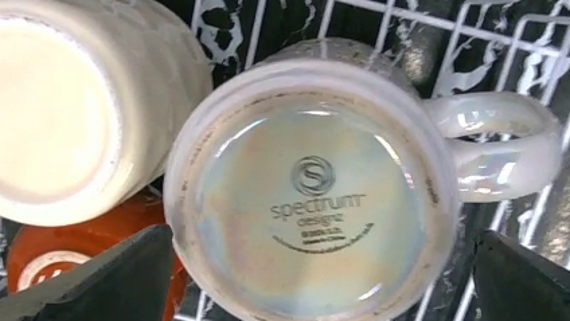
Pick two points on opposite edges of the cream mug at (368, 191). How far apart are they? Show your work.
Physical size ≈ 7.8 cm
Endpoints: (256, 66), (440, 271)
Size in pixels = √((440 − 256)² + (271 − 66)²) = 275 px
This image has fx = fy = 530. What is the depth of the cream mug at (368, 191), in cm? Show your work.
Depth = focal length × physical size / size in pixels = 530 × 7.8 / 275 = 15.0 cm
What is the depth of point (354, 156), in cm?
14.4
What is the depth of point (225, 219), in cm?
15.2
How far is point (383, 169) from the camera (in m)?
0.14
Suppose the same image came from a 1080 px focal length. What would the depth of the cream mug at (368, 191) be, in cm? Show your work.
Depth = focal length × physical size / size in pixels = 1080 × 7.8 / 275 = 30.6 cm
